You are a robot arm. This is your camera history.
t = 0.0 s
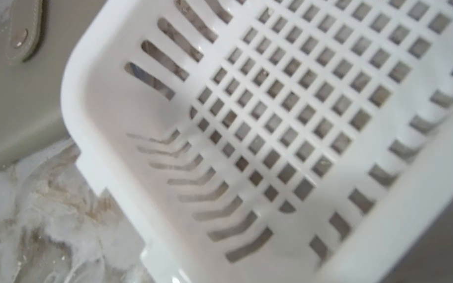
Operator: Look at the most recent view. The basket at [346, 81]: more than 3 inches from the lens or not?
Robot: Yes.
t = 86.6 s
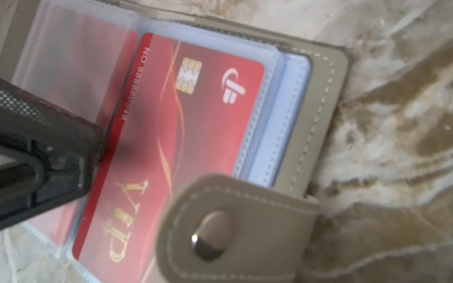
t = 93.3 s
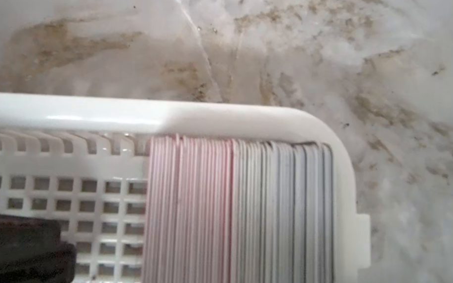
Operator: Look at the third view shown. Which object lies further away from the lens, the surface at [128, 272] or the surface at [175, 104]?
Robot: The surface at [128, 272].
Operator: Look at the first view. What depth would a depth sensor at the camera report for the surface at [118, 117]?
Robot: 4.5 inches.
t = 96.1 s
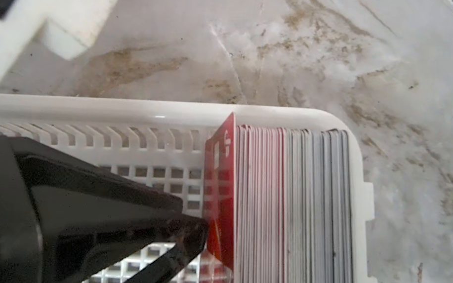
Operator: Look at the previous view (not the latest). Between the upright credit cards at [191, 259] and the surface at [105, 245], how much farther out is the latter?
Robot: 2.2 inches.
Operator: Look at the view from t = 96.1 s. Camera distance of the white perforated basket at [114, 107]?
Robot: 5.6 inches.
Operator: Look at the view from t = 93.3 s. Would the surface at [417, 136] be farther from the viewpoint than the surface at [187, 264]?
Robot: Yes.
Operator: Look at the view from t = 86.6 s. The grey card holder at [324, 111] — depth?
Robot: 4.0 inches.
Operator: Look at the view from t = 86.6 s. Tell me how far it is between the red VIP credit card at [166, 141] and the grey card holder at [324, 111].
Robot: 2.1 inches.
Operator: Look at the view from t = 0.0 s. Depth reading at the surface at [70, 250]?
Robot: 5.9 inches.
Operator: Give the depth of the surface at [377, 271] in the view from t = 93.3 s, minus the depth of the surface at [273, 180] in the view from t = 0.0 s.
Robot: 0.9 inches.
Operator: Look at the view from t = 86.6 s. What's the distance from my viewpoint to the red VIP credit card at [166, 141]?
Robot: 4.5 inches.
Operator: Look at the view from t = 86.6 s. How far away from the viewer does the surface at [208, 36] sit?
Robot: 4.4 inches.
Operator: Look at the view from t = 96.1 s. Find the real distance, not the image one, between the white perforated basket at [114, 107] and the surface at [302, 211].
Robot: 3.4 inches.
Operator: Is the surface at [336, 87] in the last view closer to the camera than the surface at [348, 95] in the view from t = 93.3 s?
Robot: No.
